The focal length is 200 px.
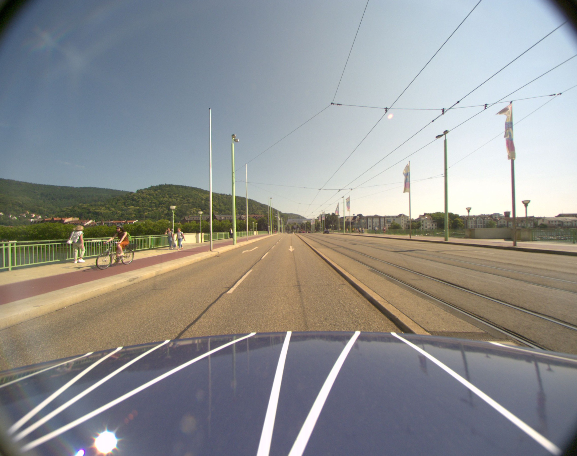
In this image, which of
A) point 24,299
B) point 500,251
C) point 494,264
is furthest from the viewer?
point 500,251

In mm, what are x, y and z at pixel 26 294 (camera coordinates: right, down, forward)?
(-6770, 1636, 5210)

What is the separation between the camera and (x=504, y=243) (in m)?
16.8

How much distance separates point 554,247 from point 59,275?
87.6 feet

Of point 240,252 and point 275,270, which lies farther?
point 240,252

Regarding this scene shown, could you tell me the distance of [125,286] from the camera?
237 inches

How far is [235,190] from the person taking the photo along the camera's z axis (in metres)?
20.0

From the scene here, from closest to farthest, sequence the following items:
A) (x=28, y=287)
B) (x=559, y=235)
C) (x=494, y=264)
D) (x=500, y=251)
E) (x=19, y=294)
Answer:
(x=19, y=294), (x=28, y=287), (x=494, y=264), (x=500, y=251), (x=559, y=235)

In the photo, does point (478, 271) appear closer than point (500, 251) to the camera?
Yes

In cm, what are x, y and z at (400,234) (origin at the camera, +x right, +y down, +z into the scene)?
(2022, 73, 3702)

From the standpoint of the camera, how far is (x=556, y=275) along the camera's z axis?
6.21 m

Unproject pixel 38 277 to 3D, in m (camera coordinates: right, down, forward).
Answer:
(-8.61, 1.62, 6.95)

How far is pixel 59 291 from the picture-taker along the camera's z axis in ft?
17.9

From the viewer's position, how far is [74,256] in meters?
9.04

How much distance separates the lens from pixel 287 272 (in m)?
7.89

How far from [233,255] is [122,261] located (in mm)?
6138

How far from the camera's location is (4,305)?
4.42 m

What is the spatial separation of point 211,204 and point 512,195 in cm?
2065

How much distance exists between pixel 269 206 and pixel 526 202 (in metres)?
43.7

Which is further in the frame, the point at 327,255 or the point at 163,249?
the point at 163,249

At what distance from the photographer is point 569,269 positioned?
752 centimetres

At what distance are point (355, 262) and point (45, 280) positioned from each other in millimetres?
11279

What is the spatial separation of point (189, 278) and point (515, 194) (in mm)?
20608
